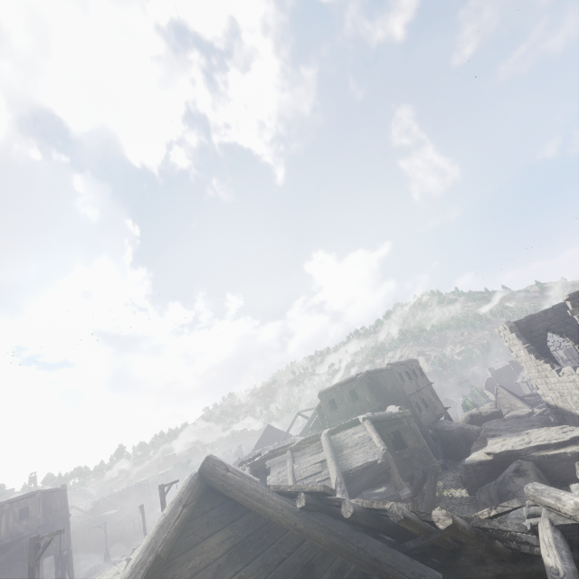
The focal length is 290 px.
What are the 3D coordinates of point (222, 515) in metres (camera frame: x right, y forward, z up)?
(-1.27, 5.46, -4.25)

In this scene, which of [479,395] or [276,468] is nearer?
[276,468]

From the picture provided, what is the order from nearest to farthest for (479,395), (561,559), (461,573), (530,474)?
1. (561,559)
2. (461,573)
3. (530,474)
4. (479,395)

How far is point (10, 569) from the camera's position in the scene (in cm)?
2553

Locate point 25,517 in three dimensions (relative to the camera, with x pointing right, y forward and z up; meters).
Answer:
(-29.38, 32.25, -25.35)

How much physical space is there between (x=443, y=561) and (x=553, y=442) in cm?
1329

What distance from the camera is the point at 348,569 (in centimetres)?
687

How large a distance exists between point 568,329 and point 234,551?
27.2 meters

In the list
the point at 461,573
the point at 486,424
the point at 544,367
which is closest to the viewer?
the point at 461,573

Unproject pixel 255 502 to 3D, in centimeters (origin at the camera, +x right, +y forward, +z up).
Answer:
(-59, 505, -371)

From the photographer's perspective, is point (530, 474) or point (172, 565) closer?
point (172, 565)

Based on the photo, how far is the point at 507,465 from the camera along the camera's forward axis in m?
15.5

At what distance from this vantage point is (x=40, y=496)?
27.5m

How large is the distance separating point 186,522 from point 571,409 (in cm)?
2404

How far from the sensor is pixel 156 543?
14.3 feet

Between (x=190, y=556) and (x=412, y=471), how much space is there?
13800 millimetres

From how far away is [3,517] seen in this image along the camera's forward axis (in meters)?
25.6

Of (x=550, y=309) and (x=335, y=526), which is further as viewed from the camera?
(x=550, y=309)

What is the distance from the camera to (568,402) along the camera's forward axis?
60.0 ft

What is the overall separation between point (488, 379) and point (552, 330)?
57499 mm

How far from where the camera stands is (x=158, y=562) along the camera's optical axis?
14.0ft

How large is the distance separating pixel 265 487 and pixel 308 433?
1463 inches

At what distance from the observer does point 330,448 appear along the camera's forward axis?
14.6 meters
